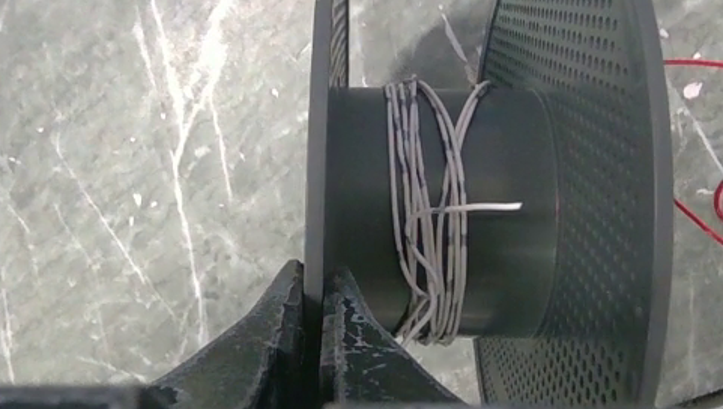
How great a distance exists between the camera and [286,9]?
0.329 metres

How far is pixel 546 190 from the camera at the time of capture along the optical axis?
0.174m

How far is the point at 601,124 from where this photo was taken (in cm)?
15.0

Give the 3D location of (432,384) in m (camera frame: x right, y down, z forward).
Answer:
(0.008, 0.021, 0.078)

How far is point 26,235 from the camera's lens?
14.92 inches

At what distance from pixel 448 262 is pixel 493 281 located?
14 mm

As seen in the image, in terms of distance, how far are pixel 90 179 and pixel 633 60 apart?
0.311 m

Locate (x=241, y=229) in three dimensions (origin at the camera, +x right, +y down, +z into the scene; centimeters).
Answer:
(-6.5, 1.3, 35.0)

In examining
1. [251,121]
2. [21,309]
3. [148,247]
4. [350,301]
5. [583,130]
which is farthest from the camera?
[21,309]

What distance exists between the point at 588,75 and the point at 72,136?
0.986 ft

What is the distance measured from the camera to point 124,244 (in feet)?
1.202

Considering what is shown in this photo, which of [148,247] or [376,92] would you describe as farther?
[148,247]

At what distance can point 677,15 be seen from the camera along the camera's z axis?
0.292 metres

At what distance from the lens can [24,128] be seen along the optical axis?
1.213 feet

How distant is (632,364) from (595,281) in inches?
0.90

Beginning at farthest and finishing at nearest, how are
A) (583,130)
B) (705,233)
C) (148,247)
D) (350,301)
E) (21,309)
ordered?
(21,309) > (148,247) > (705,233) > (583,130) > (350,301)

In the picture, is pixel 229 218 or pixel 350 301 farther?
pixel 229 218

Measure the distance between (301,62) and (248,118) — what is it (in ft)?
0.133

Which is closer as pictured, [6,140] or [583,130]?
[583,130]

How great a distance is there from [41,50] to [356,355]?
1.122 ft

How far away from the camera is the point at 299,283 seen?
0.125 metres

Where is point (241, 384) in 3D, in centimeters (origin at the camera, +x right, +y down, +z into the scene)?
(-1.5, 2.2, 8.0)

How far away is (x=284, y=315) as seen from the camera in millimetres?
106
